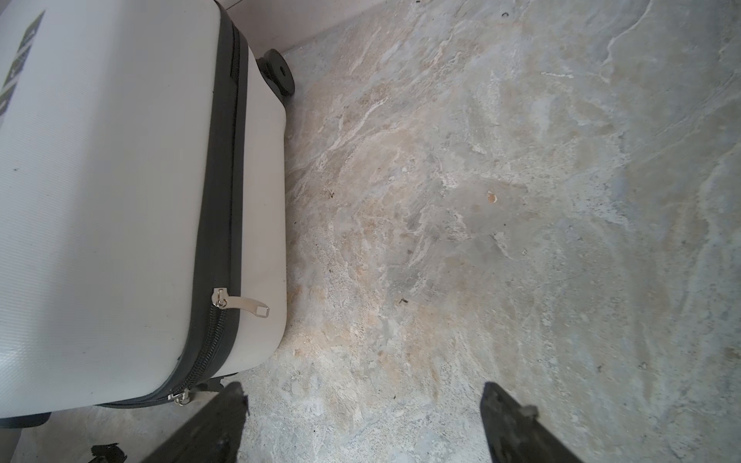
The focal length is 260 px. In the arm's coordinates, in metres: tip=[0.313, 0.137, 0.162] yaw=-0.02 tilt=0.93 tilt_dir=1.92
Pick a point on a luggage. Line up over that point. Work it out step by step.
Luggage: at (142, 113)
Spot straight below the gripper: (429, 376)
Gap right in the picture ≈ -0.139 m
Gap up in the picture ≈ 0.157 m
Picture right, in the arm's axes = (cos(yaw), sin(yaw)) = (cos(-0.02), sin(-0.02)) = (1.000, -0.020)
Picture up, in the arm's axes = (-sin(yaw), cos(yaw)) = (0.020, 1.000)
Move = gap right × picture right + gap up × picture up = -0.139 × (1.000, -0.020) + 0.157 × (0.020, 1.000) = (-0.136, 0.160) m
New position = tip + move = (0.313, 0.137) + (-0.136, 0.160) = (0.177, 0.297) m
Length of the move = √((-0.136)² + 0.160²) = 0.210 m
Lined up before moving (within 0.02 m)? 0.210 ≥ 0.02, so no
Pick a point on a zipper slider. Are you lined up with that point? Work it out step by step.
Zipper slider: at (222, 301)
Spot straight below the gripper: (429, 376)
Gap right in the picture ≈ -0.126 m
Gap up in the picture ≈ 0.050 m
Picture right, in the arm's axes = (cos(yaw), sin(yaw)) = (cos(-0.02), sin(-0.02)) = (1.000, -0.020)
Picture up, in the arm's axes = (-sin(yaw), cos(yaw)) = (0.020, 1.000)
Move = gap right × picture right + gap up × picture up = -0.126 × (1.000, -0.020) + 0.050 × (0.020, 1.000) = (-0.125, 0.053) m
New position = tip + move = (0.313, 0.137) + (-0.125, 0.053) = (0.188, 0.190) m
Length of the move = √((-0.125)² + 0.053²) = 0.136 m
Lined up (within 0.02 m)? 0.136 ≥ 0.02, so no
